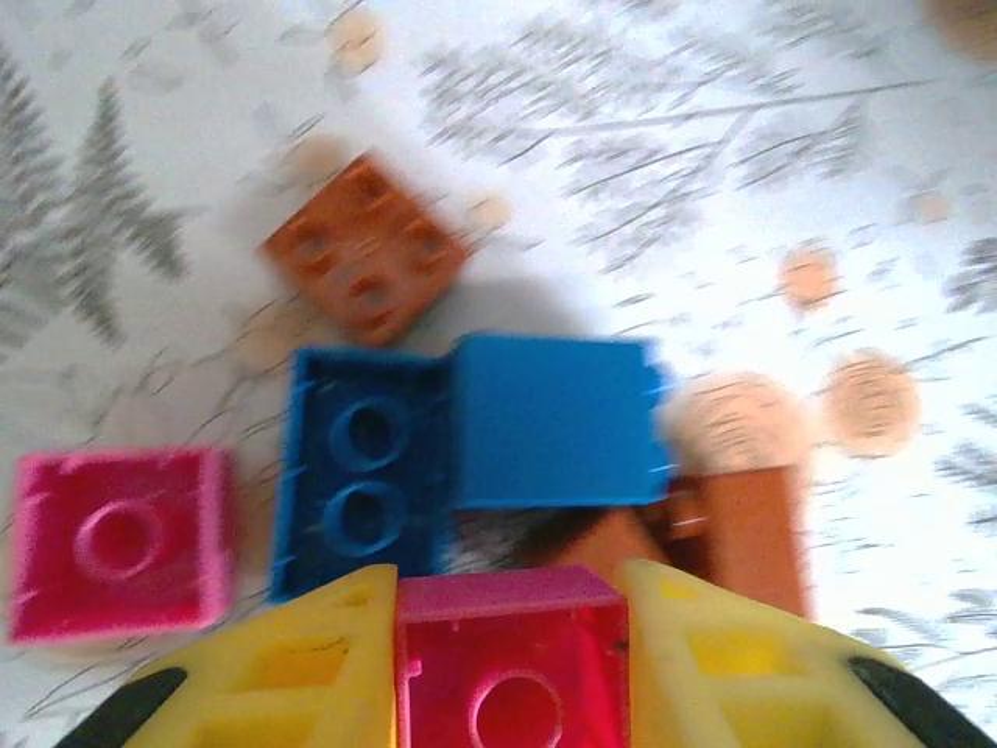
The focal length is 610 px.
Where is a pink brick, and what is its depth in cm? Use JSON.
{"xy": [122, 533], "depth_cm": 10.8}
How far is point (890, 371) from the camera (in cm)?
16.6
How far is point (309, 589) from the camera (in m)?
0.11
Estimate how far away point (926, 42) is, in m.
0.19
